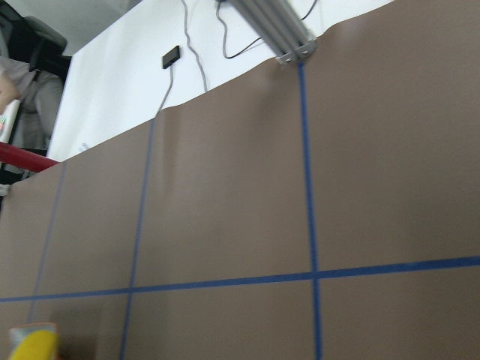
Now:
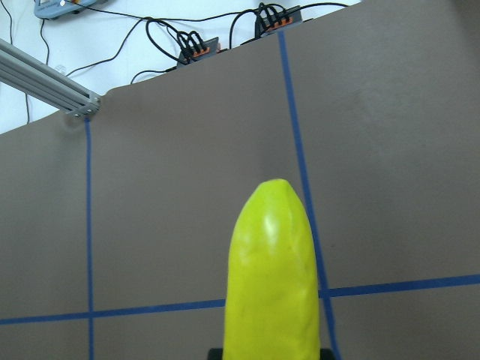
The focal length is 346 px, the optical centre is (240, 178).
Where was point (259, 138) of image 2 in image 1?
out of view
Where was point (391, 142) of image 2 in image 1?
out of view
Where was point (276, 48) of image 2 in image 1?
out of view
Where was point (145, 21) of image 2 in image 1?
out of view
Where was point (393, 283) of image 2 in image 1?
out of view
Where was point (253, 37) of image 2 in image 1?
out of view
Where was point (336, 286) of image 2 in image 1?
out of view
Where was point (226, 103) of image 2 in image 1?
out of view
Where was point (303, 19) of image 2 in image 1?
out of view
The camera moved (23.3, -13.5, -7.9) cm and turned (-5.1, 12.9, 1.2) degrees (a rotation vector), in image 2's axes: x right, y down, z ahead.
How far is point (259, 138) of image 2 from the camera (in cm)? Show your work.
In image 1: out of view, so can't triangulate
Depth by eye: about 52.6 cm
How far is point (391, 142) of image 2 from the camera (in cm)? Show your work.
In image 1: out of view, so can't triangulate
Depth by eye: about 44.9 cm
